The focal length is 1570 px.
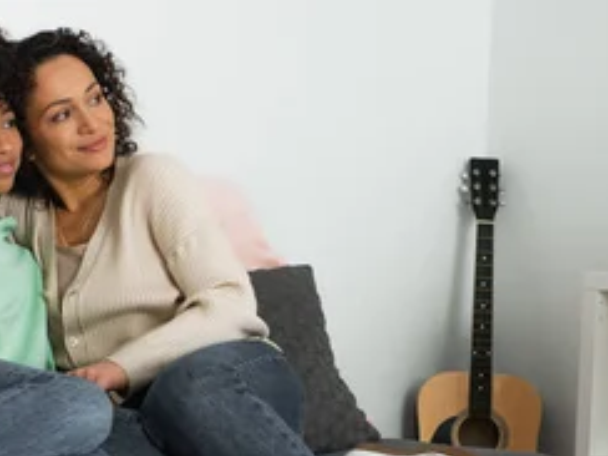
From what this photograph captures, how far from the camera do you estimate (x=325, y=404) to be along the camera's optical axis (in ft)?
6.85

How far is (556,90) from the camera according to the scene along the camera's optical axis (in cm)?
322

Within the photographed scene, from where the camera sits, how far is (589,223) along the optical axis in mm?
3164

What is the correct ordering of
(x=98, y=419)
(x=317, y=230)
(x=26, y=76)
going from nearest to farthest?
1. (x=98, y=419)
2. (x=26, y=76)
3. (x=317, y=230)

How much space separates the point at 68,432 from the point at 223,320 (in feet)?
1.21

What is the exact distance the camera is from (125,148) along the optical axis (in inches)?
84.0

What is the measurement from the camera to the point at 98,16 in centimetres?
247

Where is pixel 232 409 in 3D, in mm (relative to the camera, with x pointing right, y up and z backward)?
(-80, -204, -1760)

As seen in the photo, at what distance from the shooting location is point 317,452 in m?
2.08

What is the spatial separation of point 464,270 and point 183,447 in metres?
1.68

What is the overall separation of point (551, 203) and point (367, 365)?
20.6 inches

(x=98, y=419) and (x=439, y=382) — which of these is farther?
(x=439, y=382)

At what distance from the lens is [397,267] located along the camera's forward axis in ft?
10.4

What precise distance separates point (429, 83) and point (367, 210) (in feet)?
1.06

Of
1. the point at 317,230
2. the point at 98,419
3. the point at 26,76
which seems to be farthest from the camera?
the point at 317,230

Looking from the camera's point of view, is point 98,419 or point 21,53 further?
point 21,53

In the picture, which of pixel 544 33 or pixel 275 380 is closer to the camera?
pixel 275 380

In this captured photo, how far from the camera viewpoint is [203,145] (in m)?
2.68

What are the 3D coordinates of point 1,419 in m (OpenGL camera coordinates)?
(-0.30, -0.19, -1.57)

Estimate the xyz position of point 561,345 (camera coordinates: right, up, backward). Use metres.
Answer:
(0.53, -0.24, -3.21)

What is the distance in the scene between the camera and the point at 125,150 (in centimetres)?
213

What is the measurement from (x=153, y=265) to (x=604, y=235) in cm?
139

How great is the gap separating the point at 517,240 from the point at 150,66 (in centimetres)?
105
